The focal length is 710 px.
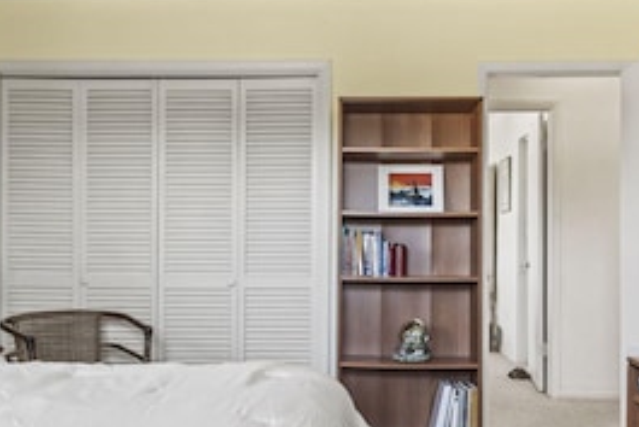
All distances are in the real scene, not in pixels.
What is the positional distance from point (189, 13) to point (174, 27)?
0.38ft

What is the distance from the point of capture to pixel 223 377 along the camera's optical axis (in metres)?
2.00

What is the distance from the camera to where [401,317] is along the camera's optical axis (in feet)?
13.4

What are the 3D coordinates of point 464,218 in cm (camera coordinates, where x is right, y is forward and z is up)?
(80, 392, -4)

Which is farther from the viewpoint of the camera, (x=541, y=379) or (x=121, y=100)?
(x=541, y=379)

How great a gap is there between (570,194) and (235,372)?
402cm

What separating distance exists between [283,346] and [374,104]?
1.46 metres

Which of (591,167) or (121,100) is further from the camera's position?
(591,167)

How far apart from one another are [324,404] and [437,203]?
237cm

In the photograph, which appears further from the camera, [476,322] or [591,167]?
[591,167]

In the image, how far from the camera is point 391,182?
4.03 meters

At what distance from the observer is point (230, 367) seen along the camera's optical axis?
7.01ft

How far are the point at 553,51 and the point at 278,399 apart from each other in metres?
3.00

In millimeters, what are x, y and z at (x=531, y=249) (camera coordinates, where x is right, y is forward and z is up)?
(1812, 6011, -324)

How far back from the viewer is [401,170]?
405cm

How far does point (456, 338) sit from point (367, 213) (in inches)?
36.9

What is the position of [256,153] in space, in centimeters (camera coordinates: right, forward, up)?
(-36, 413, 34)

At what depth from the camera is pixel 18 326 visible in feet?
12.7

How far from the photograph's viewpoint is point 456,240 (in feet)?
13.4

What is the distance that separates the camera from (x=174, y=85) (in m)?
4.18

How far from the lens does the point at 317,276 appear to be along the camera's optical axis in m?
4.07
